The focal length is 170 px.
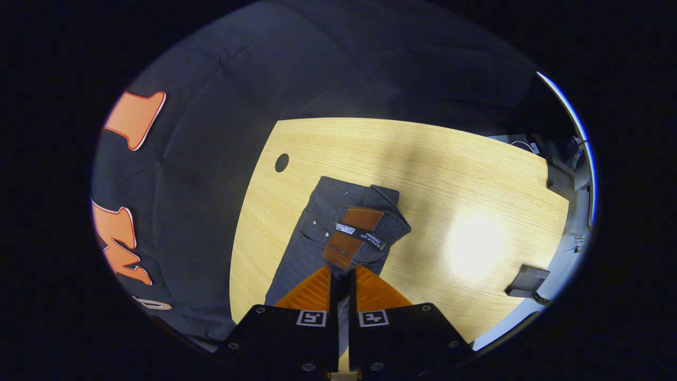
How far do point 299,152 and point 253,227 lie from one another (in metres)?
0.261

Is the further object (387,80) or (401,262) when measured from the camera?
(387,80)

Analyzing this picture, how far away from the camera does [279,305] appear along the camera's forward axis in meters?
0.075

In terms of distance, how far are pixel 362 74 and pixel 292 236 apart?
23.04 inches

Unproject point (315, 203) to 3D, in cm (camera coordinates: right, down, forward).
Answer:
(-4.8, 2.0, 32.7)

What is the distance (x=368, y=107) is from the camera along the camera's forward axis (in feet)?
1.909

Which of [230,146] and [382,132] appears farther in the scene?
[230,146]

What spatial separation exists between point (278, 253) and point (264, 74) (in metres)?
0.513

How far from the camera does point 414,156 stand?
25.5 cm

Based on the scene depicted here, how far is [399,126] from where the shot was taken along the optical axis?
11.12 inches

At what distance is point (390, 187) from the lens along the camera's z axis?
0.870ft

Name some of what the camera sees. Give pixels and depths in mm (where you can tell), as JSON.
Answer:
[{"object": "wooden table", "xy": [422, 174], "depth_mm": 242}, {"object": "jeans", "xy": [338, 222]}]

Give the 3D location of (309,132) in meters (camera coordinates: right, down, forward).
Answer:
(-0.076, -0.179, 0.394)

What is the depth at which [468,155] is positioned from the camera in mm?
206

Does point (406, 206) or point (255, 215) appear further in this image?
point (255, 215)

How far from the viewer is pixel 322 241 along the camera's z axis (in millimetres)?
295

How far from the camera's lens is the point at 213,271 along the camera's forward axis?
0.418 metres

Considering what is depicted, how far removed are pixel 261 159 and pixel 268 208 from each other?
0.182 meters
